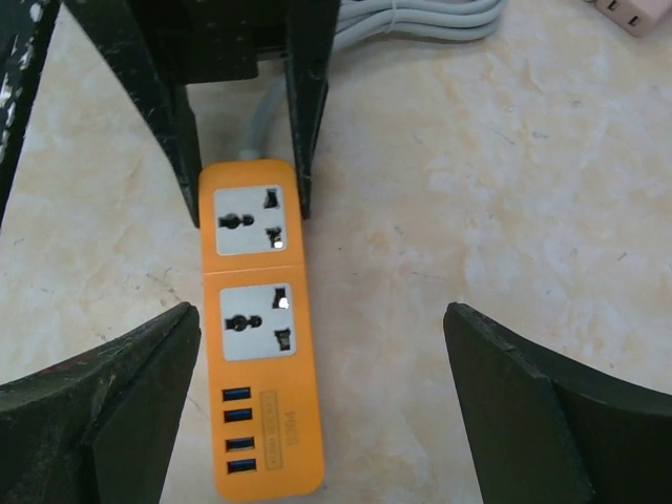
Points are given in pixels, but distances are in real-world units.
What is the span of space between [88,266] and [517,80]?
288 millimetres

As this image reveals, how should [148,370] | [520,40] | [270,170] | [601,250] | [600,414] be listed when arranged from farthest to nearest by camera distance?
[520,40]
[601,250]
[270,170]
[148,370]
[600,414]

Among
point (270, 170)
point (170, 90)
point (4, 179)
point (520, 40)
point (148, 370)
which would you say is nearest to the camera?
point (148, 370)

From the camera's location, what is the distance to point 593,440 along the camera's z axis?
2.68 inches

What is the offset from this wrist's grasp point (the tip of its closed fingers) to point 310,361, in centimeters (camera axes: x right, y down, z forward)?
(-0.8, 3.0, 6.3)

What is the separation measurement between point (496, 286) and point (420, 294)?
1.80 inches

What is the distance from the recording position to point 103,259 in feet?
0.809

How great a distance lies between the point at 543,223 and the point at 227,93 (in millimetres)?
209

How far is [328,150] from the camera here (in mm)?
275

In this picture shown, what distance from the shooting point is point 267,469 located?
19.9 cm

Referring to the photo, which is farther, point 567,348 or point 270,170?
point 567,348

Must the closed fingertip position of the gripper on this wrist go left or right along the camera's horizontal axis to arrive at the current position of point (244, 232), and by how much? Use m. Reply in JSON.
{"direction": "left", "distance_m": 0.041}

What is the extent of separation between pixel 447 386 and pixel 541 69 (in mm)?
220

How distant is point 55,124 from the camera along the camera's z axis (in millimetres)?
263

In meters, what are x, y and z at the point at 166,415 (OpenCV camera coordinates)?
(-0.046, 0.044, 0.121)

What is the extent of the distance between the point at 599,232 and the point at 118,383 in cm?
28.2

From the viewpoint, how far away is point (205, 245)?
0.217 m

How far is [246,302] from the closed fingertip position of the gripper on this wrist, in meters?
0.076

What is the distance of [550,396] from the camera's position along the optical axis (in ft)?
0.266

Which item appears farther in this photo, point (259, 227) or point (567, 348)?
point (567, 348)

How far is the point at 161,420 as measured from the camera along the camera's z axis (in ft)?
0.387

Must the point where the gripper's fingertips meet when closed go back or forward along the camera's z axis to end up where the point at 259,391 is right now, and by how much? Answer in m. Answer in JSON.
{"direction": "forward", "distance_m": 0.058}

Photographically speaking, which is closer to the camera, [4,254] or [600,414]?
[600,414]

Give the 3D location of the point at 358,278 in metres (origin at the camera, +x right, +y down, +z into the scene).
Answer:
(0.013, 0.015, 0.257)

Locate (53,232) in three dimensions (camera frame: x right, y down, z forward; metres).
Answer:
(-0.155, -0.011, 0.247)

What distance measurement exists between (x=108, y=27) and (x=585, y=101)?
0.941ft

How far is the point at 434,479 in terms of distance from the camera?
9.22 inches
